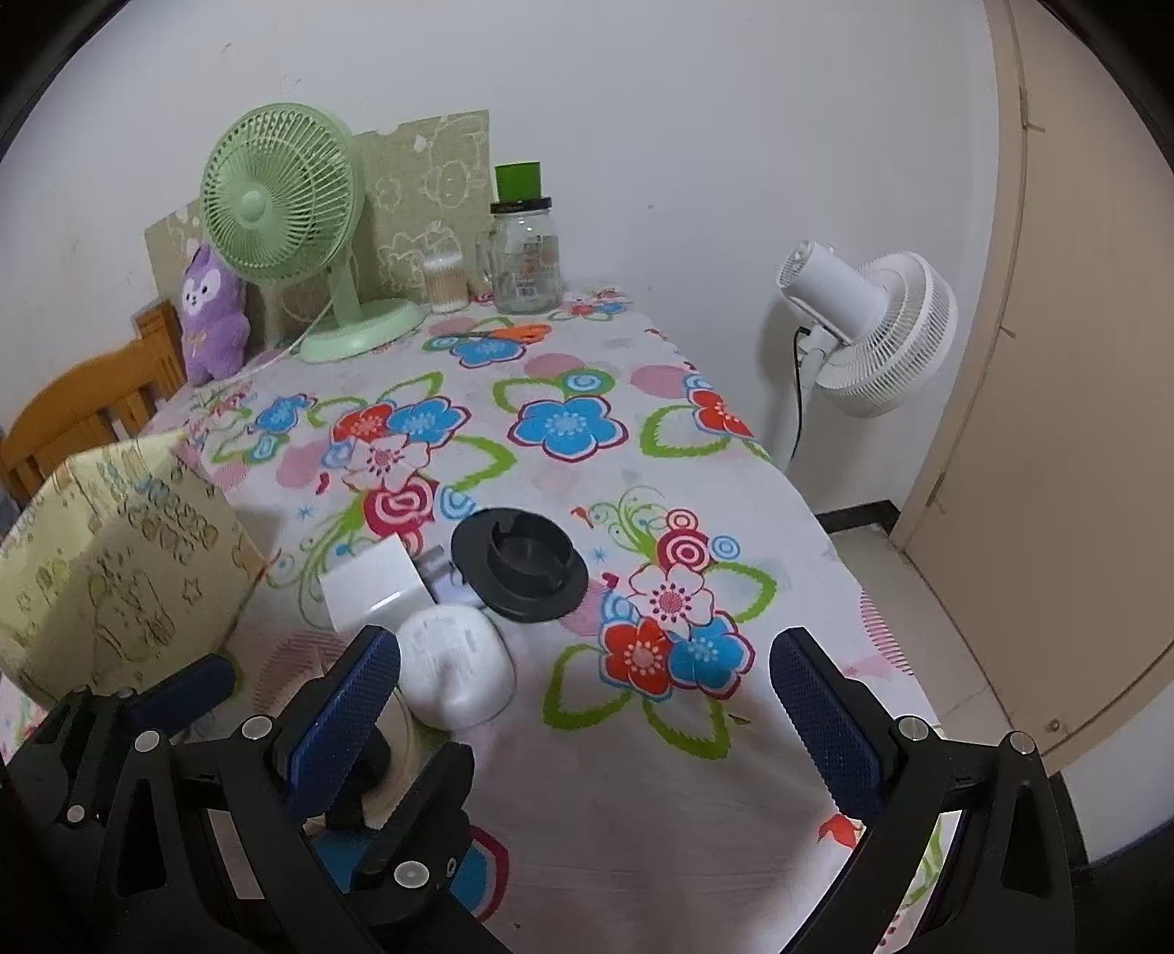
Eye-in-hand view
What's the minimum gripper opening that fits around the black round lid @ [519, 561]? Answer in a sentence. The width of the black round lid @ [519, 561] is 4.8cm.
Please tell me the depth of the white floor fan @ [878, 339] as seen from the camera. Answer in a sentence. Measured from the camera, the white floor fan @ [878, 339] is 50.2cm away.
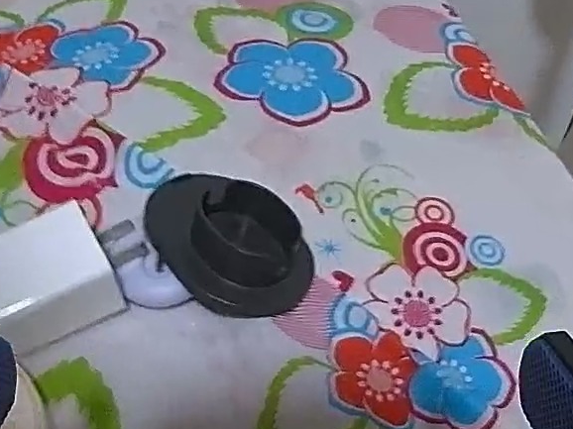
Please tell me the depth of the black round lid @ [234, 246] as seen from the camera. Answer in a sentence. Measured from the camera, the black round lid @ [234, 246] is 20.2cm away.
